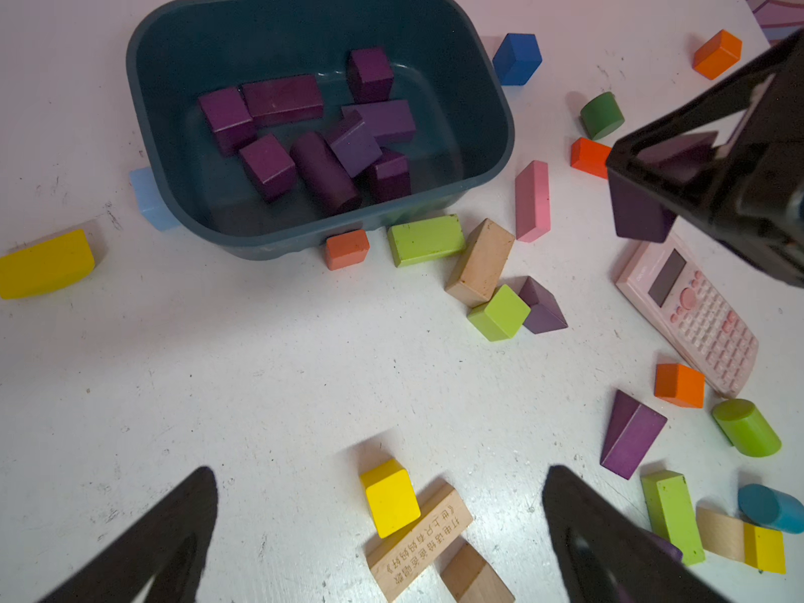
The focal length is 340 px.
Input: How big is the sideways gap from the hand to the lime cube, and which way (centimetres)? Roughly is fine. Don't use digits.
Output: Right nine centimetres
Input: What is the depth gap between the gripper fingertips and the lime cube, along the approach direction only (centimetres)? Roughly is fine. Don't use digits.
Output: Sixteen centimetres
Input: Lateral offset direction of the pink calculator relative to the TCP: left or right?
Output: Right
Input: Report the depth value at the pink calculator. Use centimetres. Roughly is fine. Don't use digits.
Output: Thirty-one centimetres
